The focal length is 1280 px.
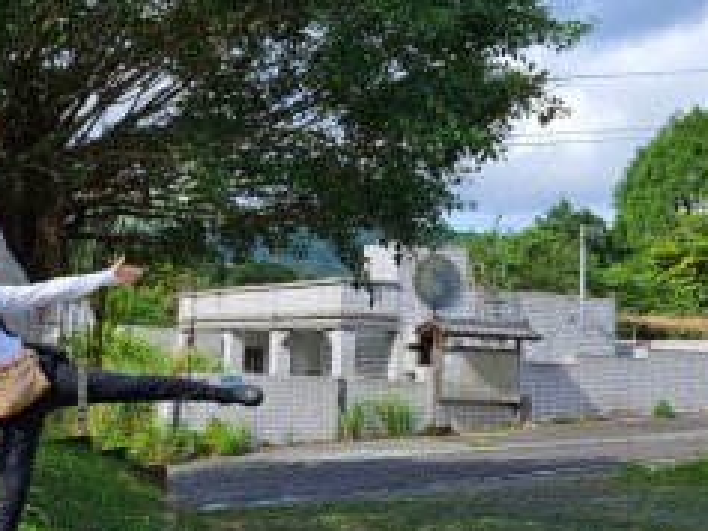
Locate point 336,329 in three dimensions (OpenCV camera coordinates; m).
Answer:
(-0.51, 1.70, 34.54)

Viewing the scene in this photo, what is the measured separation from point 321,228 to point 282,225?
0.66 meters

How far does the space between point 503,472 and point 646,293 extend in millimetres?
39367

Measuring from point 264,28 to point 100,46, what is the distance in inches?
59.2

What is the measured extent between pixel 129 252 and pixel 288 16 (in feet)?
14.4

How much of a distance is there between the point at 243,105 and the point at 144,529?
4467 millimetres

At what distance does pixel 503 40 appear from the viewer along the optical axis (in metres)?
11.4

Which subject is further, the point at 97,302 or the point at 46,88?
the point at 97,302

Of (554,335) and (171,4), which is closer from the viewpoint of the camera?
(171,4)

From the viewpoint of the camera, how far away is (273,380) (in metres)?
25.8

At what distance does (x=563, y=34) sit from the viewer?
11.6 m

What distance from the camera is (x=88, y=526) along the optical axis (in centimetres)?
814

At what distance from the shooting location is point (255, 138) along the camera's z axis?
11243 millimetres

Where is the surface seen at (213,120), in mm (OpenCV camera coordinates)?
(-1244, -1286, 11310)

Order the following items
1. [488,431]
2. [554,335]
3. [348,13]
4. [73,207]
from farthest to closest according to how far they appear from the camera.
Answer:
[554,335], [488,431], [73,207], [348,13]

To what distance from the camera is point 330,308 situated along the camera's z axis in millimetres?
34550

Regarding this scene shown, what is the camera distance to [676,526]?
41.9 feet

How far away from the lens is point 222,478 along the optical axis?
19.1m

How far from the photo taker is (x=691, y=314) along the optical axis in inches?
2207

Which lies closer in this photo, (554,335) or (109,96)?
(109,96)

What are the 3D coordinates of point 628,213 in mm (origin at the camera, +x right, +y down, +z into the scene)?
(13933, -2751, 68305)

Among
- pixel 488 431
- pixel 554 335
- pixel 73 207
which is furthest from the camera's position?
pixel 554 335

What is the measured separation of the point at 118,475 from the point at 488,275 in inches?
1625
